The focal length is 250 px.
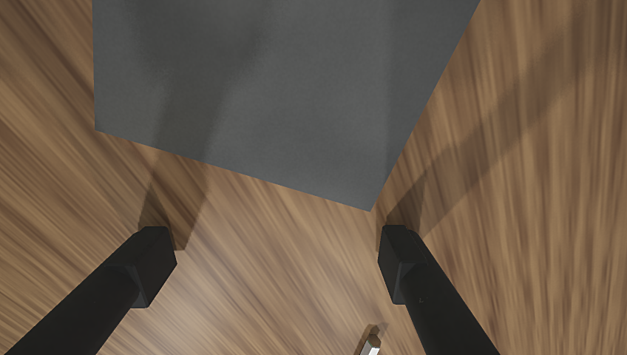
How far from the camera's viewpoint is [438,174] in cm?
7.5

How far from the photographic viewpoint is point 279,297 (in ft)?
0.316

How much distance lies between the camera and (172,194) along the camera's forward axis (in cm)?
7.6

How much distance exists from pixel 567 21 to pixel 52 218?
154mm

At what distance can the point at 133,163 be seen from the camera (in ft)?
0.236

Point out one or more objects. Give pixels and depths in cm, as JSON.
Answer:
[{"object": "tile", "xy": [275, 83], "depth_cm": 6.0}]

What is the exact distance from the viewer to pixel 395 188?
0.252 feet

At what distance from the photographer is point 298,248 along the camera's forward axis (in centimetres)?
8.6

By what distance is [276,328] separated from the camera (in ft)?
0.341

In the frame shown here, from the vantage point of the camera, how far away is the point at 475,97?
2.58 inches

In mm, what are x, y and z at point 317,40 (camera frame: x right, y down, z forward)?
(1, -31, 56)

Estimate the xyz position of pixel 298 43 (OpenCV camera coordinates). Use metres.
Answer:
(-0.003, -0.031, 0.056)
